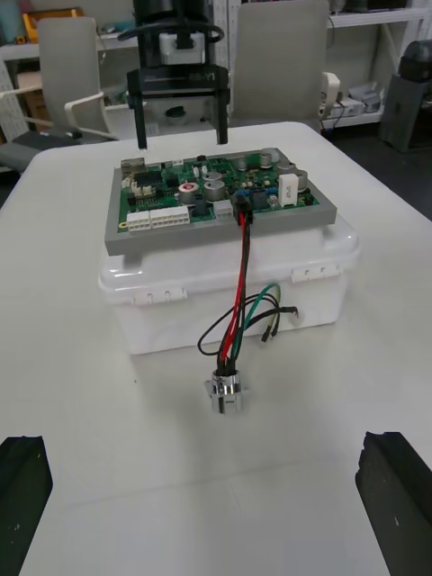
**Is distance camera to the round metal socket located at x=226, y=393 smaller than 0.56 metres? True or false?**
True

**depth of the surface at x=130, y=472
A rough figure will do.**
0.29 metres

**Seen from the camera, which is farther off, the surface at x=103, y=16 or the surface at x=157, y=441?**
The surface at x=103, y=16

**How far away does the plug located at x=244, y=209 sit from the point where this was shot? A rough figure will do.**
0.29 metres

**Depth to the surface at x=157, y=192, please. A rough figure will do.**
0.35 metres

